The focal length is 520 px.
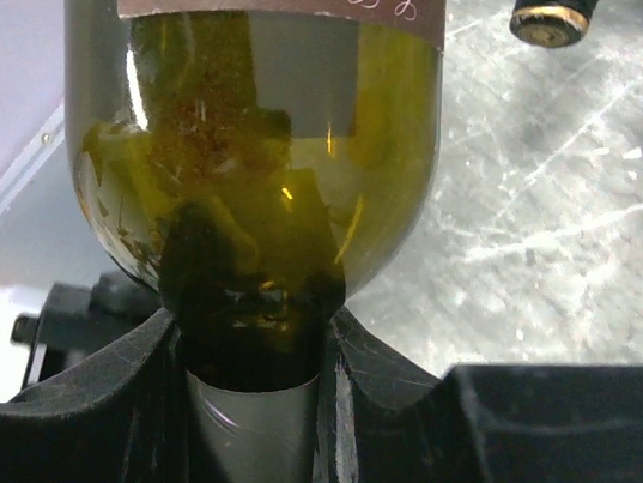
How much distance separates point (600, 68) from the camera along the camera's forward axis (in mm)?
270

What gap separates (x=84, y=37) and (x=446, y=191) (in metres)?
0.236

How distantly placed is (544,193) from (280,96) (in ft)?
0.738

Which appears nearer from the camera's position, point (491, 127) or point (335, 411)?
point (335, 411)

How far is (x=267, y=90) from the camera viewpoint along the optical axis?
84 mm

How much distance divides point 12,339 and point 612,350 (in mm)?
266

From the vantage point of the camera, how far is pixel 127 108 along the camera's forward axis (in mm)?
86

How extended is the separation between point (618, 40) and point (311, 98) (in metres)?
0.247

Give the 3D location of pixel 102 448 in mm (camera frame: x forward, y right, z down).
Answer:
(62, -27, 26)

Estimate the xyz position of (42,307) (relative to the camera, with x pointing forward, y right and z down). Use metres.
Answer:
(0.213, -0.119, 0.028)

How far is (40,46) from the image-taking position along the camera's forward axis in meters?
0.418

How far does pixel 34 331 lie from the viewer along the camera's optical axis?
205 millimetres

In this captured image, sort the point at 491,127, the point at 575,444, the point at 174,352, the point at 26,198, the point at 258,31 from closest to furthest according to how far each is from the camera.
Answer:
1. the point at 575,444
2. the point at 258,31
3. the point at 174,352
4. the point at 491,127
5. the point at 26,198

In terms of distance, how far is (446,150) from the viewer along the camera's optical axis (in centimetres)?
30.1

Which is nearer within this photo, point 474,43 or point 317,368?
point 317,368

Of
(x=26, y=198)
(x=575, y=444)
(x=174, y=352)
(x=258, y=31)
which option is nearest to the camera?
(x=575, y=444)

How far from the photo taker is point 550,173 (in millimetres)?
274

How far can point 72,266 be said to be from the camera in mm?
435

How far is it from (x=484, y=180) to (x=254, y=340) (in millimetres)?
218

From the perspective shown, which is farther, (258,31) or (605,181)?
(605,181)

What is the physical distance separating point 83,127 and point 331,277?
0.055 meters

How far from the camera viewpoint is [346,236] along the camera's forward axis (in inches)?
3.81

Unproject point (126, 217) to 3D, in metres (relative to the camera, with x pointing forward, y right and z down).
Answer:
(0.094, -0.036, -0.004)
